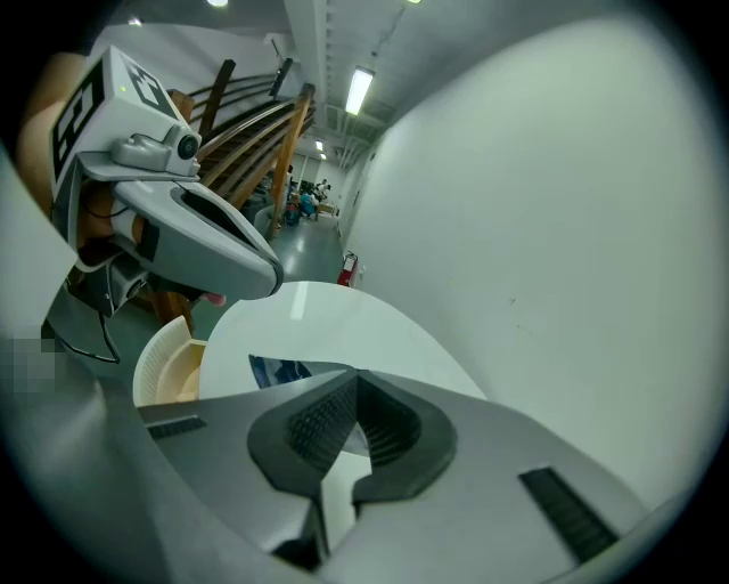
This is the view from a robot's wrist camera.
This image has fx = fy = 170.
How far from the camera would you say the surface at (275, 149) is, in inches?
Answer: 65.4 in
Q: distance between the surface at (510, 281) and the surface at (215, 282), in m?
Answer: 0.566 m
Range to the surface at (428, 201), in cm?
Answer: 83.3 cm
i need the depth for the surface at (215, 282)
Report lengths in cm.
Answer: 7.3 cm
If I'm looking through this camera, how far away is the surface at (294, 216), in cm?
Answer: 350.8 cm
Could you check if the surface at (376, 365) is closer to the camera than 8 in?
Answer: no
